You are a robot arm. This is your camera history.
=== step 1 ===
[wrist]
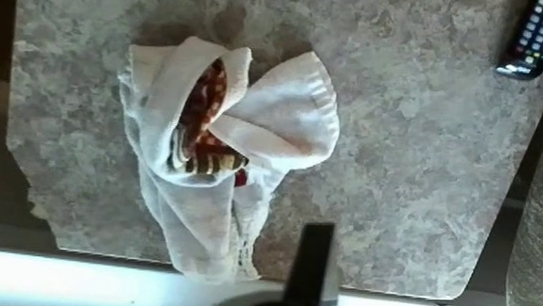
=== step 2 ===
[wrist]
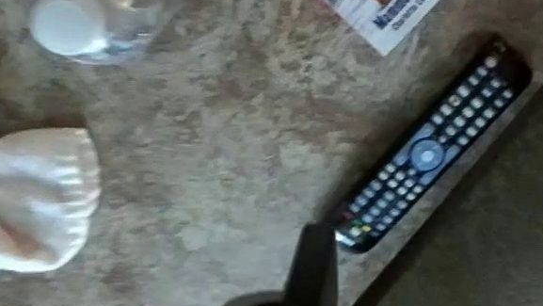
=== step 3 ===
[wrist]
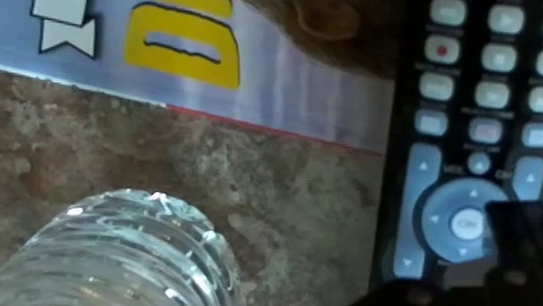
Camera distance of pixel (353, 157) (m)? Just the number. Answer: 0.215
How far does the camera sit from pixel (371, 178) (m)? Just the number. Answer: 0.216
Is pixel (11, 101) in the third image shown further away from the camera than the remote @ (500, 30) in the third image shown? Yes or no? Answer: Yes.
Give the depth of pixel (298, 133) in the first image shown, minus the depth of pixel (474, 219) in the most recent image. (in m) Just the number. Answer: 0.520
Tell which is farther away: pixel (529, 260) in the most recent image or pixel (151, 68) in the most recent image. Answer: pixel (151, 68) in the most recent image
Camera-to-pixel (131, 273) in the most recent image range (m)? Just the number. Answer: 0.190
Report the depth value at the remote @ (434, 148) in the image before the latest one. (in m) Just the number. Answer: 0.523
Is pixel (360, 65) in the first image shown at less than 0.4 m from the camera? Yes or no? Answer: No.
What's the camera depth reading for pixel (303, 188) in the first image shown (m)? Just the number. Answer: 0.777
